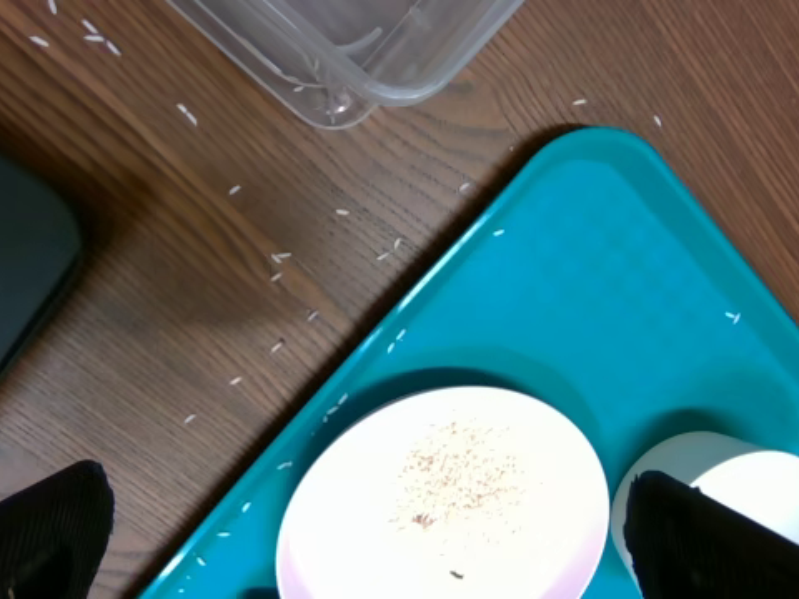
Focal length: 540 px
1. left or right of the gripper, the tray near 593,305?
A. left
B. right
B
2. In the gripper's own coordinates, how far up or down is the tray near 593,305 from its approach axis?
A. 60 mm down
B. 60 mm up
A
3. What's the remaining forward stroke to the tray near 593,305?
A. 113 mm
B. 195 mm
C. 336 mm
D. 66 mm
B
